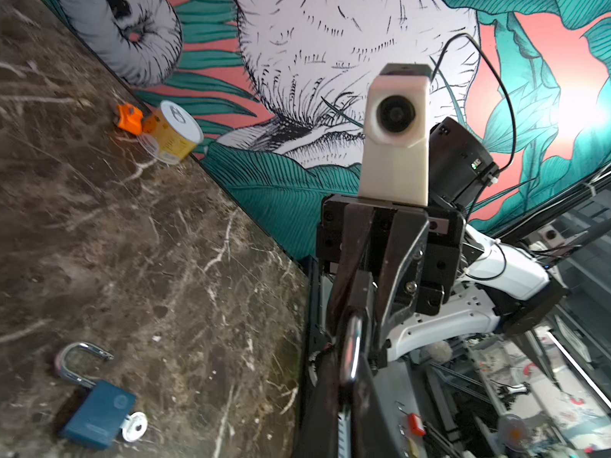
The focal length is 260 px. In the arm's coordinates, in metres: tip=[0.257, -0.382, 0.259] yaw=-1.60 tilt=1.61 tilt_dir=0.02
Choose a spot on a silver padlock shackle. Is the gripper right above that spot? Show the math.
Silver padlock shackle: at (355, 344)
Spot straight below the gripper: below the image
Offset right in the image: about -0.006 m
Offset up in the image: about 0.000 m
Image right, in the arm's axes = (cos(yaw), sin(yaw)) = (cos(-1.60), sin(-1.60)) = (-0.029, -1.000)
Image up, in the arm's axes = (-sin(yaw), cos(yaw)) = (1.000, -0.029)
Move = offset right * image right + offset up * image up = -0.006 * (-0.029, -1.000) + 0.000 * (1.000, -0.029) = (0.000, 0.006) m
Goal = tip + move = (0.257, -0.382) + (0.000, 0.006) = (0.257, -0.376) m
Length of the move = sqrt(0.000^2 + 0.006^2) = 0.006 m
Lined up (within 0.02 m)? 0.006 < 0.02, so yes
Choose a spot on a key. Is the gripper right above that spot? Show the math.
Key: at (135, 426)
Spot straight below the gripper: below the image
Offset right in the image: about 0.012 m
Offset up in the image: about 0.078 m
Image right, in the arm's axes = (cos(yaw), sin(yaw)) = (cos(-1.60), sin(-1.60)) = (-0.029, -1.000)
Image up, in the arm's axes = (-sin(yaw), cos(yaw)) = (1.000, -0.029)
Move = offset right * image right + offset up * image up = 0.012 * (-0.029, -1.000) + 0.078 * (1.000, -0.029) = (0.078, -0.014) m
Goal = tip + move = (0.257, -0.382) + (0.078, -0.014) = (0.335, -0.396) m
Length of the move = sqrt(0.078^2 + (-0.014)^2) = 0.079 m
Lined up (within 0.02 m)? 0.079 >= 0.02, so no
